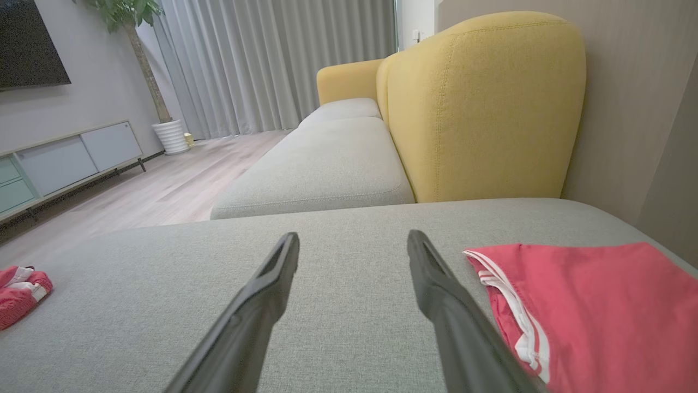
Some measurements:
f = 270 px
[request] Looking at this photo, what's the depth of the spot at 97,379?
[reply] About 25.5 cm.
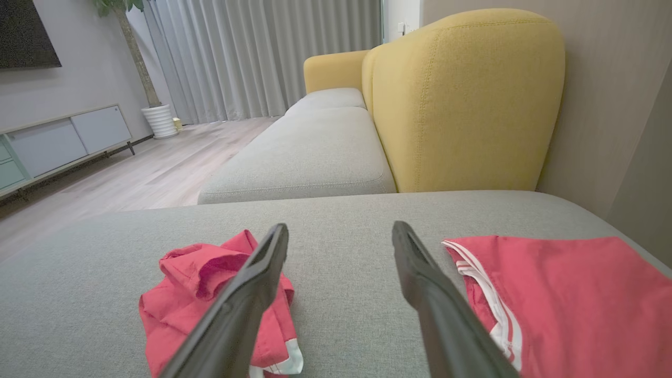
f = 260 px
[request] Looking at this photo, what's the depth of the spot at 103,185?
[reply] About 187.5 cm.
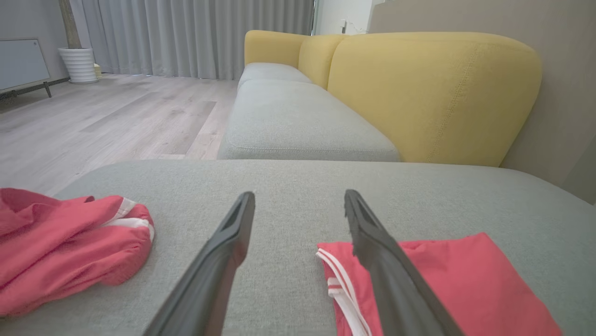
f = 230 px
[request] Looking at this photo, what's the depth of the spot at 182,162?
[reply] About 44.7 cm.
